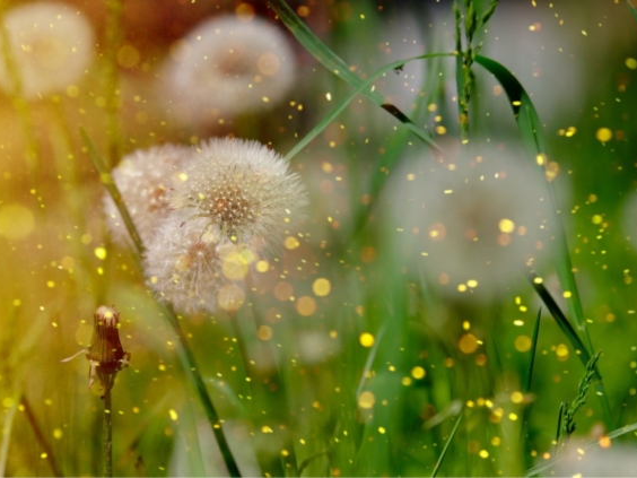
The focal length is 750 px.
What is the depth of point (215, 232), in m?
0.207
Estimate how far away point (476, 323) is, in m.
0.212
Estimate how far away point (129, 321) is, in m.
0.223
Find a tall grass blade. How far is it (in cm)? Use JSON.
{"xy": [560, 242], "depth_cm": 20.6}
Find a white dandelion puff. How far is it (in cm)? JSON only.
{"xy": [471, 220], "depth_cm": 21.6}
